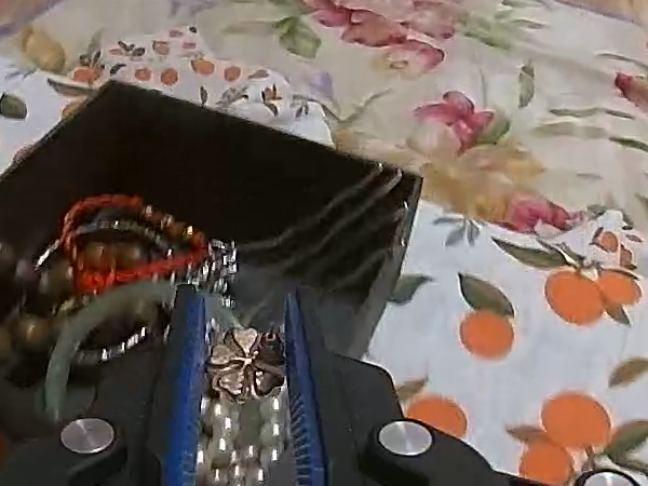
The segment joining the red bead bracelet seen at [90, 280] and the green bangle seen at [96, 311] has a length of 0.5 in.
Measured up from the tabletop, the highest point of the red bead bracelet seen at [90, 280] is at 1.2 in.
